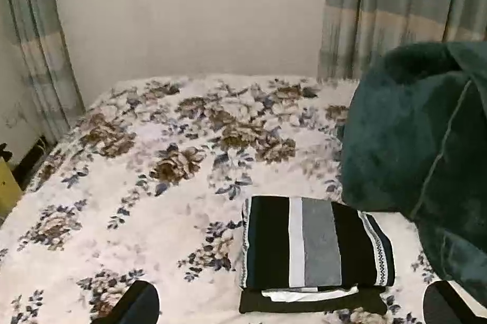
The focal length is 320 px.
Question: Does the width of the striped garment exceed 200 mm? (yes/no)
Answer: Yes

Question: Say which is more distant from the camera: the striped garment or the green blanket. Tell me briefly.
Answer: The green blanket is more distant.

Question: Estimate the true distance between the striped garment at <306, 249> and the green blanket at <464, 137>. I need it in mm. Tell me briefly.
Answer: approx 541 mm

